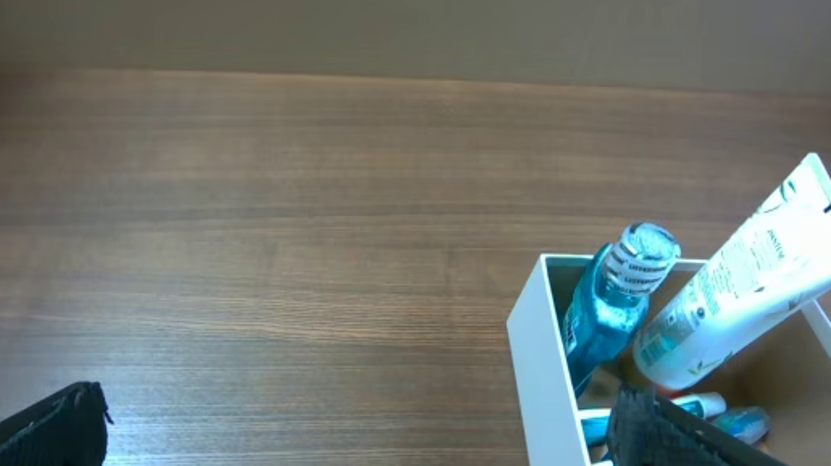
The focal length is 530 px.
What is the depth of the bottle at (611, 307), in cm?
30.8
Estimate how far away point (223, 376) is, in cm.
41.7
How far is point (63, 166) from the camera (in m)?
0.563
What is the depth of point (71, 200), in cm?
53.3
